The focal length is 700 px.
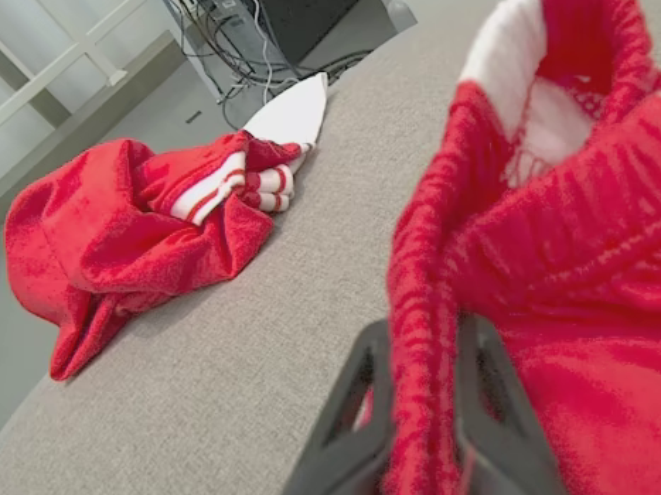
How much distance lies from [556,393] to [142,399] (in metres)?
0.270

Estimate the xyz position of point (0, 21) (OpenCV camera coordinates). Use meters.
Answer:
(-1.027, -0.707, 2.348)

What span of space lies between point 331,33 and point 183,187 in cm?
124.5

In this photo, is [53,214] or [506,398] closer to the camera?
[506,398]

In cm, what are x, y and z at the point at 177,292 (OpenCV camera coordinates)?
(-7.8, 2.3, 36.9)

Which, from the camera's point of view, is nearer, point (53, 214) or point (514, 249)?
point (514, 249)

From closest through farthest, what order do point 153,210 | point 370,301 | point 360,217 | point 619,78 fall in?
point 619,78 < point 370,301 < point 360,217 < point 153,210

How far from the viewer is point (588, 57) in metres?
0.108

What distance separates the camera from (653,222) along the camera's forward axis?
0.327 ft

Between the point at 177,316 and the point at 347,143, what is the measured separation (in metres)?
0.134

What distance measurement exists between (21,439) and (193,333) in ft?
0.449

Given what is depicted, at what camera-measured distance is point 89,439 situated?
348 mm

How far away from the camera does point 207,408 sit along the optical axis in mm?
294

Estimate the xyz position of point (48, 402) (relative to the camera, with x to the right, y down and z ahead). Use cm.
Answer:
(-16.0, 8.9, 41.8)

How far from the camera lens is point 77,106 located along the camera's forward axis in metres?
2.428

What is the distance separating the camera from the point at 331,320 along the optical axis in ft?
0.913

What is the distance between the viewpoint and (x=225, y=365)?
30.7 centimetres

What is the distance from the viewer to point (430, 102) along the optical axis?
37.8cm

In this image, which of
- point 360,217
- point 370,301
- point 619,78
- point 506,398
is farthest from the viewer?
point 360,217

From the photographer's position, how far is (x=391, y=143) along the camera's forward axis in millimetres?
368

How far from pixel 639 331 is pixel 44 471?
1.088 feet

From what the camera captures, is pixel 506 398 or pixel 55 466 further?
pixel 55 466

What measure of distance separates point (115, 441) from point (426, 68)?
0.269 meters
